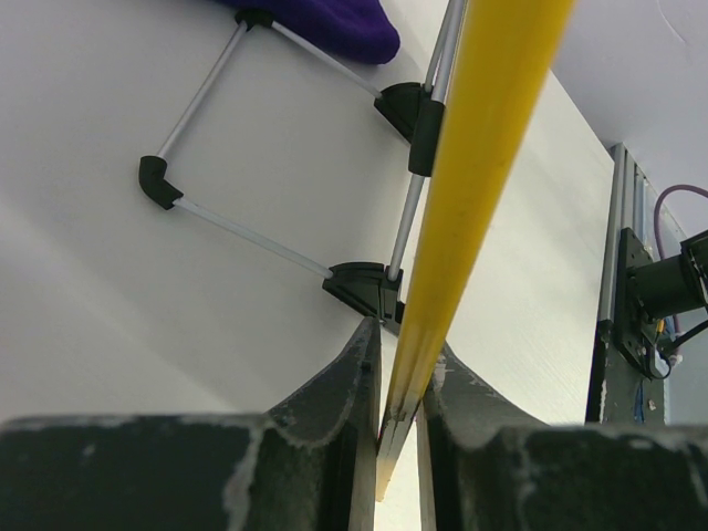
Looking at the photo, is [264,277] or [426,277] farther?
[264,277]

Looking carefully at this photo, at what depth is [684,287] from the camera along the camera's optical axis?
46.6 cm

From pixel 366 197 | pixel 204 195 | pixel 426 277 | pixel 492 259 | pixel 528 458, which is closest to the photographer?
pixel 528 458

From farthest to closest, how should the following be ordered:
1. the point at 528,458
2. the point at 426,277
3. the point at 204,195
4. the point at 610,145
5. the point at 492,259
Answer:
the point at 610,145, the point at 492,259, the point at 204,195, the point at 426,277, the point at 528,458

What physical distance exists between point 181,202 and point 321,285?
0.268 feet

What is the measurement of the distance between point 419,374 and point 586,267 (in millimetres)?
460

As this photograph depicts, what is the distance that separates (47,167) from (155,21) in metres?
0.107

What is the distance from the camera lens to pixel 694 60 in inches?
23.74

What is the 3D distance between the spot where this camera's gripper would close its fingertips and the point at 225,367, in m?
0.103

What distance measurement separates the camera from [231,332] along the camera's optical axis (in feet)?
0.741

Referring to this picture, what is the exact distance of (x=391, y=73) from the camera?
1.248 feet

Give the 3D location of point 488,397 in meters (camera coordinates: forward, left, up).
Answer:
(0.083, -0.024, -0.024)

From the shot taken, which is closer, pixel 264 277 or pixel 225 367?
pixel 225 367

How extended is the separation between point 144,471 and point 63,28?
260mm

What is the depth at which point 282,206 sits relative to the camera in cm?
26.9

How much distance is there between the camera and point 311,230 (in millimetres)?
276

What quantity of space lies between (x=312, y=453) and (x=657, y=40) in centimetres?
77.4

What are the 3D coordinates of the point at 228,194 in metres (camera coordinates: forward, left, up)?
(0.251, 0.063, 0.036)

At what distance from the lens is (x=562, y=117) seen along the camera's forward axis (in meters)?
0.593

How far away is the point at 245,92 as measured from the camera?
11.09 inches

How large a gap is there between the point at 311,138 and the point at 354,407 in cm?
24.5

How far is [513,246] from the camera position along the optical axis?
408 mm

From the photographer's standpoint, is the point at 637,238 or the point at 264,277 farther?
the point at 637,238

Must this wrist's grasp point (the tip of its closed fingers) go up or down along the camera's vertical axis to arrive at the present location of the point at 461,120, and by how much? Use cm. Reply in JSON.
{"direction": "up", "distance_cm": 3.4}

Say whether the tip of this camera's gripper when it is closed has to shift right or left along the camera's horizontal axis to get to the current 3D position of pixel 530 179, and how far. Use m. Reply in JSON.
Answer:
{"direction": "right", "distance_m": 0.168}

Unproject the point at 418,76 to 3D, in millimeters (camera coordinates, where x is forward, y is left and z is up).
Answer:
(404, -56, 161)

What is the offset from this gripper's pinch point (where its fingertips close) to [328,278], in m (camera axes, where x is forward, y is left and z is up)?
(0.117, 0.027, 0.012)
